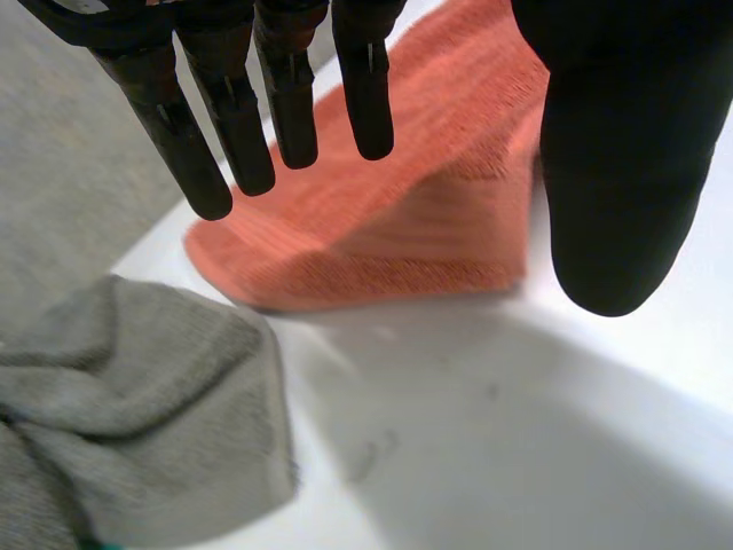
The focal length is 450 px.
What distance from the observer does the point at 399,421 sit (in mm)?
167

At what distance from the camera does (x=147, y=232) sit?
633mm

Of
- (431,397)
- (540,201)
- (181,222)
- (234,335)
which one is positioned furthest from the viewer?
(181,222)

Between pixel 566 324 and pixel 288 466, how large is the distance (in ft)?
0.391

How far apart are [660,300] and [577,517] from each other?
0.071 metres

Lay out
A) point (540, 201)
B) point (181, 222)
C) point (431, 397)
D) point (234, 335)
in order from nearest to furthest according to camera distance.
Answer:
point (431, 397)
point (540, 201)
point (234, 335)
point (181, 222)

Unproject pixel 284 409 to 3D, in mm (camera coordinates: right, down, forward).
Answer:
(-38, 60, 204)

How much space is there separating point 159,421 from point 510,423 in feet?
0.612

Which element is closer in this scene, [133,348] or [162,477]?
[162,477]

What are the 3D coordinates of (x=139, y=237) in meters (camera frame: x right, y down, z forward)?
(-0.322, -0.058, 0.630)

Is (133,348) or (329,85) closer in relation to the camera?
(133,348)

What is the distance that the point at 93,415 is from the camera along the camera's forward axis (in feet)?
0.784

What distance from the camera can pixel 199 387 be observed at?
243mm

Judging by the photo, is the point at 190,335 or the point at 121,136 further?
the point at 121,136

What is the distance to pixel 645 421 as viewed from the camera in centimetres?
12.1

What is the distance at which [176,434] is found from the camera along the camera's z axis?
23.0cm

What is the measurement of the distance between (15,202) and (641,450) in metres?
0.680

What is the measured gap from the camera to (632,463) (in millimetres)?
116

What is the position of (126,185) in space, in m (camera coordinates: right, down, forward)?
(-0.326, -0.127, 0.603)

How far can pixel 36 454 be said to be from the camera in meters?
0.234

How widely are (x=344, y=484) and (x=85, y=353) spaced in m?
0.270

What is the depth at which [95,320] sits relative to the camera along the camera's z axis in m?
0.396

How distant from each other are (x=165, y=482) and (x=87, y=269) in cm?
50.5
